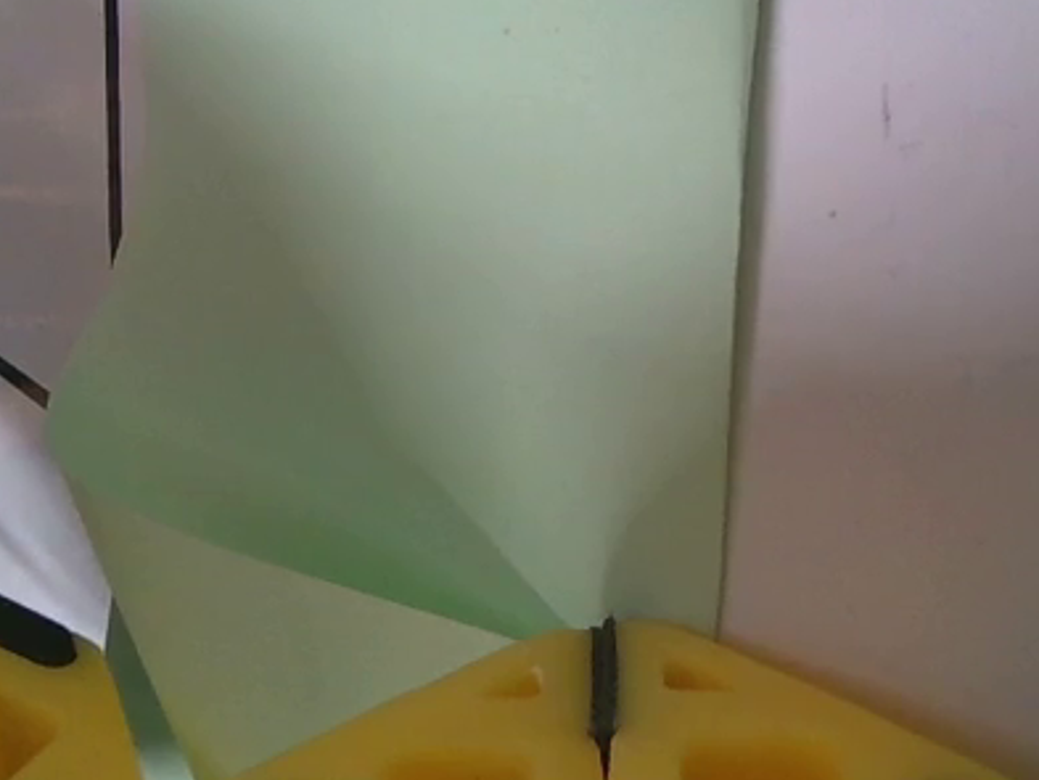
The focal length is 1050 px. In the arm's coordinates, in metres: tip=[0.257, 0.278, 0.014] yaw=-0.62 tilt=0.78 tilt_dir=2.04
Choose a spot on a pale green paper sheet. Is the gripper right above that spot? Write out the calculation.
Pale green paper sheet: at (405, 355)
Where the gripper would land: (636, 670)
Offset right in the image ≈ -0.029 m
Offset up in the image ≈ 0.027 m
Image right, in the arm's axes = (cos(yaw), sin(yaw)) = (cos(-0.62), sin(-0.62)) = (0.814, -0.581)
Image up, in the arm's axes = (-sin(yaw), cos(yaw)) = (0.581, 0.814)
Move = offset right × image right + offset up × image up = -0.029 × (0.814, -0.581) + 0.027 × (0.581, 0.814) = (-0.008, 0.039) m
Target = tip + move = (0.257, 0.278) + (-0.008, 0.039) = (0.249, 0.317) m
Length of the move = √((-0.008)² + 0.039²) = 0.040 m
Lined up (within 0.02 m)? 0.040 ≥ 0.02, so no
